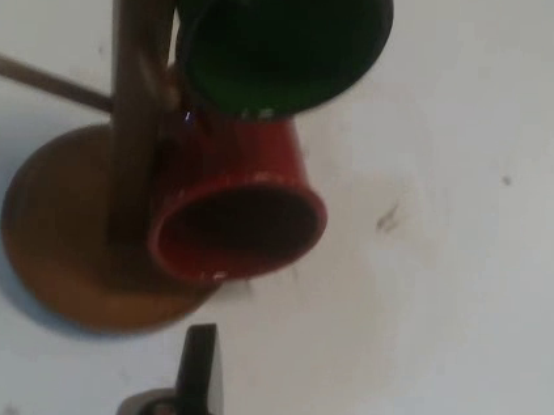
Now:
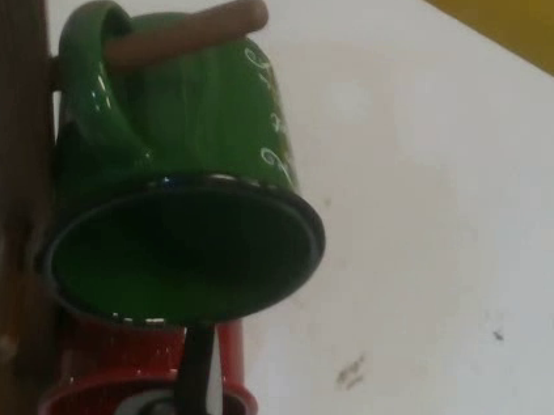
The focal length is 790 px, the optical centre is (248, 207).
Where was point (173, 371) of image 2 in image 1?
[257, 174]
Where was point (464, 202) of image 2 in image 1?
[462, 75]
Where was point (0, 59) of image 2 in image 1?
out of view
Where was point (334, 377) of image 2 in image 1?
[374, 224]
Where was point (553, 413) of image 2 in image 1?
out of view
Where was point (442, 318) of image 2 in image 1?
[456, 170]
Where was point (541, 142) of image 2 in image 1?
[521, 21]
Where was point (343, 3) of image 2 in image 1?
out of view
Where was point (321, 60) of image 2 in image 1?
out of view
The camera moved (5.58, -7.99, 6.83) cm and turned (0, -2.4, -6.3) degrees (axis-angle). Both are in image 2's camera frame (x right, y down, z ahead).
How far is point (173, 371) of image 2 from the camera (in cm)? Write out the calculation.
In image 1: (257, 174)
Lens distortion: small
Without the rotation = (257, 174) rotated by (0, 2.4, 6.3) degrees = (294, 177)
Parallax in y = 177 - 371 = -194 px
Pixels from centre = 177 - 207 = -30 px
Depth = (focal length * move down - pixels from centre * move ahead) / parallax = (790 * (-7.99) - (-30) * 6.83) / (-194) = (-6312.1 - (-204.9)) / (-194) = -6107.2 / (-194) = 31.5 cm
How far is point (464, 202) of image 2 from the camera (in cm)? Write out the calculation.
In image 1: (462, 75)
Lens distortion: small
Without the rotation = (462, 75) rotated by (0, 2.4, 6.3) degrees = (511, 100)
Parallax in y = 100 - 202 = -102 px
Pixels from centre = 100 - 207 = -107 px
Depth = (focal length * move down - pixels from centre * move ahead) / parallax = (790 * (-7.99) - (-107) * 6.83) / (-102) = (-6312.1 - (-730.81)) / (-102) = -5581.29 / (-102) = 54.7 cm
